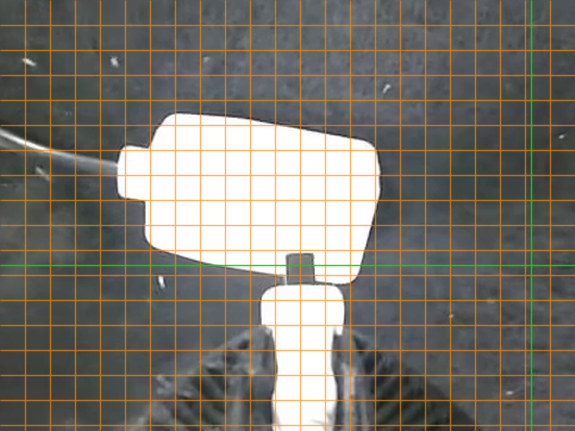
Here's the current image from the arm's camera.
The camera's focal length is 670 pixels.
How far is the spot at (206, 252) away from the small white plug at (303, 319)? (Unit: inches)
1.5 inches
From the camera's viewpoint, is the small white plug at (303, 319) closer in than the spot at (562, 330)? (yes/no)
yes
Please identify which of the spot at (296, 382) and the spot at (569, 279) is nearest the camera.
the spot at (296, 382)
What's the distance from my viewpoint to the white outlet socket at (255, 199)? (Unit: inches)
5.8 inches
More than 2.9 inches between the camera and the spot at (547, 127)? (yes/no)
yes
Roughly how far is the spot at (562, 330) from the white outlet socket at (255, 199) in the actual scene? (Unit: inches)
3.8 inches
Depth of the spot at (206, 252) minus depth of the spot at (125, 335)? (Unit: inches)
-1.4 inches
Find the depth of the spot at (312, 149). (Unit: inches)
5.9 inches
